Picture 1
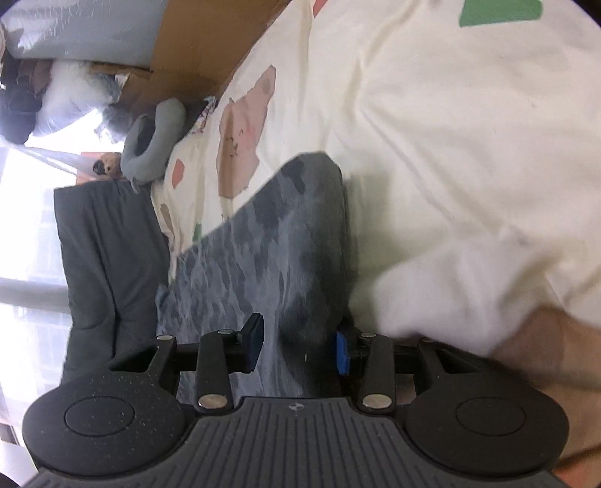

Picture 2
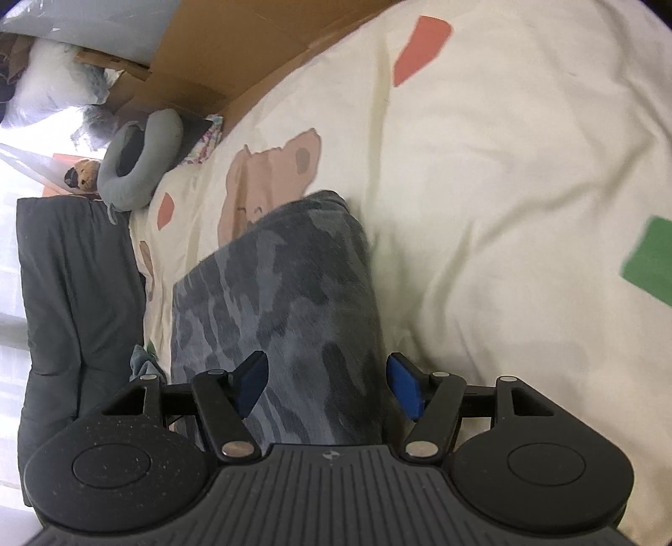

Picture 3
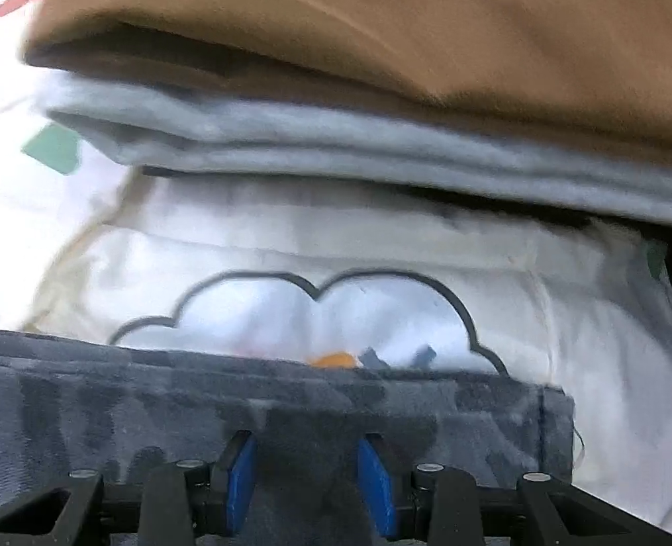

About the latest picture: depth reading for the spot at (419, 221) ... 22 cm
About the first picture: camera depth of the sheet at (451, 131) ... 9 cm
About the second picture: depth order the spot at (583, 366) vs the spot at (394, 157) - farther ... The spot at (394, 157)
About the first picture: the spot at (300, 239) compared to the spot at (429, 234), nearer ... The spot at (429, 234)
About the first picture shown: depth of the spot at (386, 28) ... 12 cm
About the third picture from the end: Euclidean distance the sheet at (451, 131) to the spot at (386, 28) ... 9 cm
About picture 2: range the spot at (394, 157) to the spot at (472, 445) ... 18 cm
